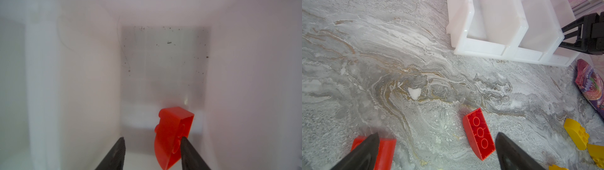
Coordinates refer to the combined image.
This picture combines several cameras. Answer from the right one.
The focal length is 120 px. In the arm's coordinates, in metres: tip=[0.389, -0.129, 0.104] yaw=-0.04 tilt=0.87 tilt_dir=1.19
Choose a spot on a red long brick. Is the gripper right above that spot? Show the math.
Red long brick: at (478, 134)
Spot straight below the gripper: (411, 129)
Offset right in the picture ≈ 0.106 m
Offset up in the picture ≈ -0.010 m
Picture right, in the arm's axes = (cos(yaw), sin(yaw)) = (cos(-0.04), sin(-0.04)) = (0.999, -0.040)
Picture up, in the arm's axes = (-sin(yaw), cos(yaw)) = (0.040, 0.999)
Move = offset right × picture right + offset up × picture up = 0.106 × (0.999, -0.040) + (-0.010) × (0.040, 0.999) = (0.105, -0.014) m
New position = tip + move = (0.389, -0.129) + (0.105, -0.014) = (0.494, -0.143) m
Length of the move = √(0.105² + (-0.014)²) = 0.106 m
Lined up (within 0.02 m)? 0.106 ≥ 0.02, so no
